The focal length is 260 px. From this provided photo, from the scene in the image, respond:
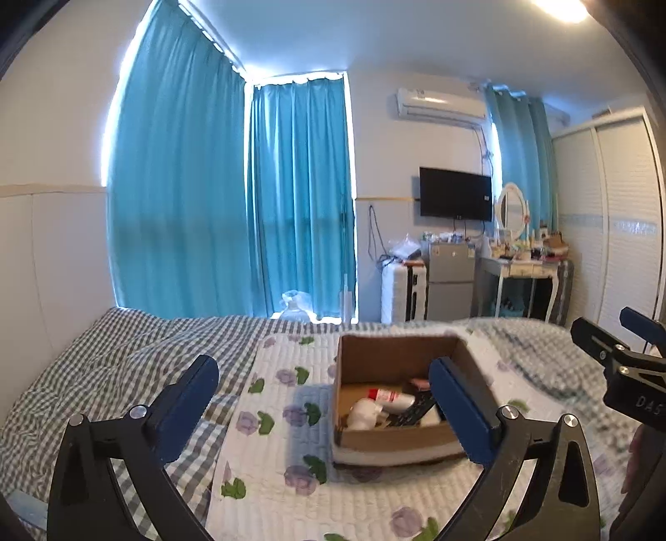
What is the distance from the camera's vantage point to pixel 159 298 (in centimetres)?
108.7

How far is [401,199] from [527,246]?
4.237ft

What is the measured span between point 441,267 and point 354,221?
2.754ft

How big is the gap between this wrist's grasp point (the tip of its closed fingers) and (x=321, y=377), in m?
0.365

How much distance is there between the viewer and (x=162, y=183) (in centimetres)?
101.8

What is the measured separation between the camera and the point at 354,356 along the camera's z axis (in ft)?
1.381

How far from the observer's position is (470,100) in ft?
5.337

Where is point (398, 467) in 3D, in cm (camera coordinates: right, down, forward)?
(10.7, 26.0, 28.4)

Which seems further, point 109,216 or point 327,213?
point 327,213

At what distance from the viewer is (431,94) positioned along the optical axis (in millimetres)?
1663

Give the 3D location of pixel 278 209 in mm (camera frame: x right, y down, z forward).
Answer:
(-406, -680, 2226)

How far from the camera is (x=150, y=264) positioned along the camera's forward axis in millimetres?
1013

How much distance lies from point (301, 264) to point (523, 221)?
2195 millimetres

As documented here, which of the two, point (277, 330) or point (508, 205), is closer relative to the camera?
point (277, 330)

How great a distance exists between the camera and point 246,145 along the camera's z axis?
79.21 inches

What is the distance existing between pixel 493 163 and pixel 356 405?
100.46 inches

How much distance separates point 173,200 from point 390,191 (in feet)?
5.541

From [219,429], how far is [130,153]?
1143mm

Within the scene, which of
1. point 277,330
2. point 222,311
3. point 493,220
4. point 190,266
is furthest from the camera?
point 493,220

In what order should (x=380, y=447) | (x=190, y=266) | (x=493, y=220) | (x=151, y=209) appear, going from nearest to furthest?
(x=380, y=447)
(x=151, y=209)
(x=190, y=266)
(x=493, y=220)

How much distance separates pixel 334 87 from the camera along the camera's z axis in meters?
1.922

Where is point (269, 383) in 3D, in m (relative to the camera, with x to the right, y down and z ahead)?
(-0.095, 0.177, 0.427)

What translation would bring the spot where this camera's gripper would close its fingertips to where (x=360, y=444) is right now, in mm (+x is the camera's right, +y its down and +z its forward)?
(43, 147, 119)

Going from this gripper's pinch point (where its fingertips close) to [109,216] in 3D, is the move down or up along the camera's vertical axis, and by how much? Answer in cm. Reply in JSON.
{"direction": "up", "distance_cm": 30.0}

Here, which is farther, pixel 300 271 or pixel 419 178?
pixel 300 271

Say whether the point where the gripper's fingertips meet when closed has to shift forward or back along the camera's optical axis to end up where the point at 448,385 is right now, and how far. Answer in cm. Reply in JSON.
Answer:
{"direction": "back", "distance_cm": 4.3}

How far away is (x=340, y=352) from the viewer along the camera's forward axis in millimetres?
366
